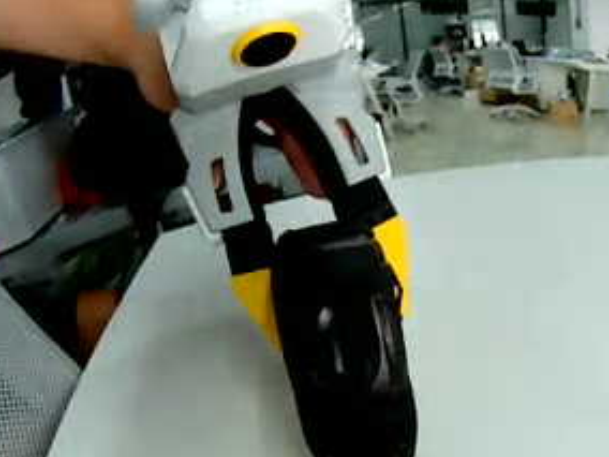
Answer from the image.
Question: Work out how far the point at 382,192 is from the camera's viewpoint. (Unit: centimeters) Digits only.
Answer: 21.8

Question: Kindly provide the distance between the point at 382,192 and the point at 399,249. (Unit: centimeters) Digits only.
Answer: 2.9

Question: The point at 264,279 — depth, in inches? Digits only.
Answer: 8.4

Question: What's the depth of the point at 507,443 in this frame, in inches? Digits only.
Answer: 6.3

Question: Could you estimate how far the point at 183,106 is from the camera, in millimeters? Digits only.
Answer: 203

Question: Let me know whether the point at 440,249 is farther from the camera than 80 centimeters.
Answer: no

